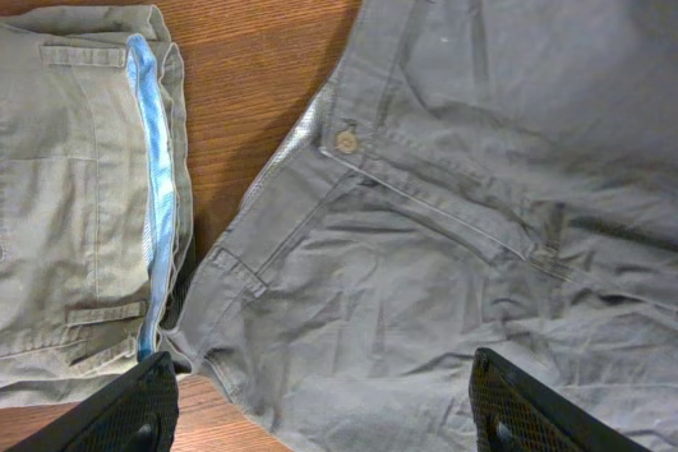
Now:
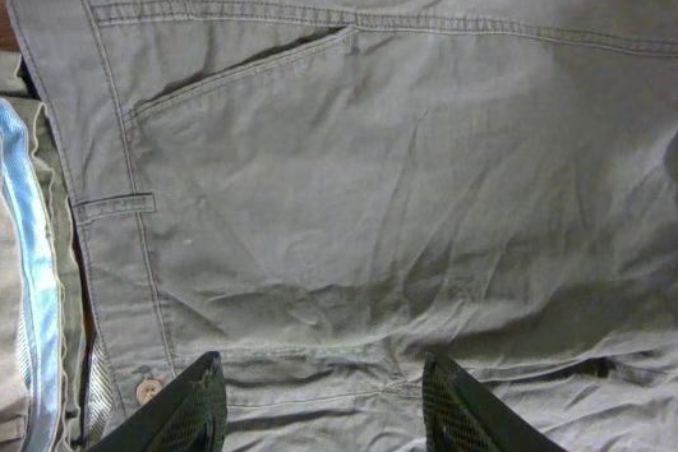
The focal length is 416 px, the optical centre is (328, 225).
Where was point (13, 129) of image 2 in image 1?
[146, 61]
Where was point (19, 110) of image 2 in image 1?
[151, 46]
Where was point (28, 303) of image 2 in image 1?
[152, 206]
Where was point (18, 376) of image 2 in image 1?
[143, 265]
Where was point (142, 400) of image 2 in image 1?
[238, 306]
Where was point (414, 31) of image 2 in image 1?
out of view
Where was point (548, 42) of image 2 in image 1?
out of view
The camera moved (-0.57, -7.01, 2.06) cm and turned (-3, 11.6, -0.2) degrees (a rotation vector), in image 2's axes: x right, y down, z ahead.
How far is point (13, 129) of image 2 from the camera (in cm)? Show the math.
Same point in image 1: (146, 61)
Lens distortion: small
Without the rotation = (146, 61) rotated by (3, -11.6, 0.2) degrees = (29, 12)
Disparity in y = 12 - 129 = -117 px
Pixels from centre = 12 - 225 = -213 px
Depth = (focal length * move down - pixels from centre * move ahead) / disparity = (416 * (-7.01) - (-213) * 2.06) / (-117) = (-2916.16 - (-438.78)) / (-117) = -2477.38 / (-117) = 21.2 cm
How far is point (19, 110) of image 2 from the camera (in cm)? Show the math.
Same point in image 1: (151, 46)
Lens distortion: small
Without the rotation = (151, 46) rotated by (3, -11.6, 0.2) degrees = (35, -5)
Disparity in y = -5 - 110 = -115 px
Pixels from centre = -5 - 225 = -230 px
Depth = (focal length * move down - pixels from centre * move ahead) / disparity = (416 * (-7.01) - (-230) * 2.06) / (-115) = (-2916.16 - (-473.8)) / (-115) = -2442.36 / (-115) = 21.2 cm
